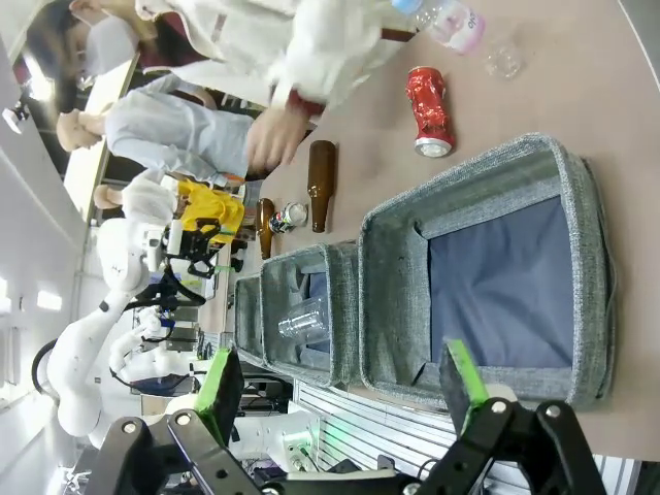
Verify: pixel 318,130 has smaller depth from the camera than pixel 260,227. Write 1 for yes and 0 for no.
1
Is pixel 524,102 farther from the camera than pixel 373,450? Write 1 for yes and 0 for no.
0
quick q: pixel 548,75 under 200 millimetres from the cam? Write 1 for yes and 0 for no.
0
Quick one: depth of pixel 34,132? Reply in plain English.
Around 2320 millimetres.
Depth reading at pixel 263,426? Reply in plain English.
The camera is 982 millimetres from pixel 263,426.
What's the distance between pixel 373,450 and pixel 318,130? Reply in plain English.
Roughly 766 millimetres.
